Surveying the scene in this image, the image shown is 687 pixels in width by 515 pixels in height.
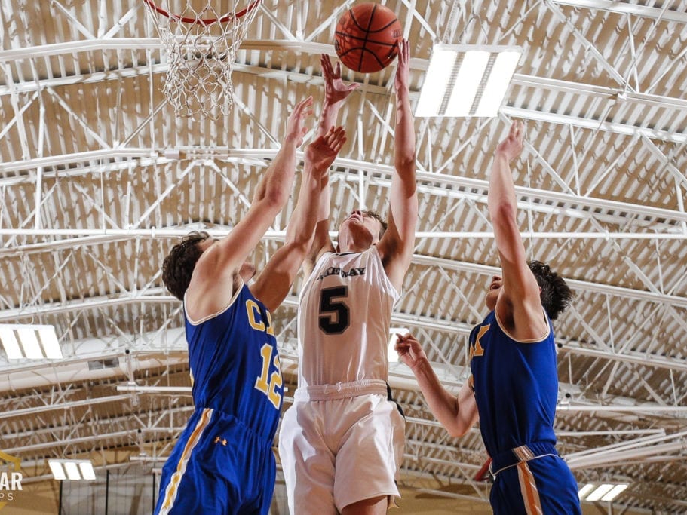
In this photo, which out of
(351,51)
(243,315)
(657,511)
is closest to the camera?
(243,315)

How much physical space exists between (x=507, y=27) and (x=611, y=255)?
595 centimetres

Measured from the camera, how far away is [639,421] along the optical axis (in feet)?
61.7

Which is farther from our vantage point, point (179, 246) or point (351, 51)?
point (351, 51)

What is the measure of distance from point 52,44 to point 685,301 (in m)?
11.7

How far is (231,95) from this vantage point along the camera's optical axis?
9.78m

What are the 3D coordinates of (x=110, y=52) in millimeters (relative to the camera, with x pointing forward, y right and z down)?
(11945, -3572, -3144)

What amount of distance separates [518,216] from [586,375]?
6.57 meters

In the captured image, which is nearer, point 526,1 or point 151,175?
point 526,1

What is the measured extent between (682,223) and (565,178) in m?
2.09

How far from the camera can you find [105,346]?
18.4 m

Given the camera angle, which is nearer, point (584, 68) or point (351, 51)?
point (351, 51)

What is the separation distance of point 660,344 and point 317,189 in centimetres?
1482

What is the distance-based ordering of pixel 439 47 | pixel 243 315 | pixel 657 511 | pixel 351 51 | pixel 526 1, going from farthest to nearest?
pixel 657 511 > pixel 526 1 > pixel 439 47 > pixel 351 51 > pixel 243 315

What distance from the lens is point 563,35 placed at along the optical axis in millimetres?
10817

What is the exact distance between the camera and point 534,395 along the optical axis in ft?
12.4

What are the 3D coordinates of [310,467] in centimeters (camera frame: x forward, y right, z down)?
(343, -15, 93)

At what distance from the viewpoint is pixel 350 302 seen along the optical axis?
3.90 metres

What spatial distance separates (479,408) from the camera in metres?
3.94

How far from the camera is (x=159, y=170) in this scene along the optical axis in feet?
47.2

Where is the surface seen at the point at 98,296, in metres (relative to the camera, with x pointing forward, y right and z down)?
(17.72, -5.57, 0.89)

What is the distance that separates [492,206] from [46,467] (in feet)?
85.2

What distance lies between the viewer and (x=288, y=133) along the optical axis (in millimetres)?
4287
